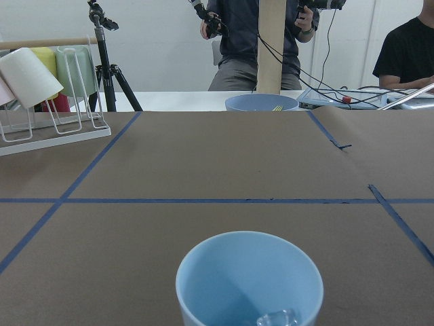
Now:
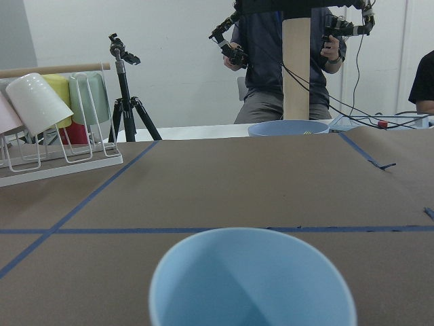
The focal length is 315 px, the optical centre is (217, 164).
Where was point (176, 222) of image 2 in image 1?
[170, 193]
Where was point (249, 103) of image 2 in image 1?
[224, 70]
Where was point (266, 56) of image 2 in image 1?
[242, 23]
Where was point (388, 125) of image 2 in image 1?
[351, 100]
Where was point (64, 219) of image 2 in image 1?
[69, 190]
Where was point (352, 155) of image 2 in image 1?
[317, 134]
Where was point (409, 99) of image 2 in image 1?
[373, 73]
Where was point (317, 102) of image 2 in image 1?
[289, 72]
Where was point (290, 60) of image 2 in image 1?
[266, 31]
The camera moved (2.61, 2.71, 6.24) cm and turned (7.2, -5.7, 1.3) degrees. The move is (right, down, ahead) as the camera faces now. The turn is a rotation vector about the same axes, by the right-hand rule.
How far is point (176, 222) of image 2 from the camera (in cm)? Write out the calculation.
Match in image 1: (170, 193)
Lens distortion: small
Without the rotation = (170, 193) rotated by (-7.2, 5.7, -1.3) degrees = (202, 234)
Parallax in x = 202 - 176 = 26 px
Pixels from centre = 202 - 217 = -15 px
Depth = (focal length × move right - pixels from centre × move ahead) / parallax = (315 × 2.61 - (-15) × 6.24) / 26 = (822.15 - (-93.6)) / 26 = 915.75 / 26 = 35.2 cm
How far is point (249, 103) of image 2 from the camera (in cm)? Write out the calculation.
Match in image 1: (224, 70)
Lens distortion: small
Without the rotation = (224, 70) rotated by (-7.2, 5.7, -1.3) degrees = (253, 111)
Parallax in y = 111 - 103 = 8 px, too small to triangulate
Depth ≈ 152.5 cm
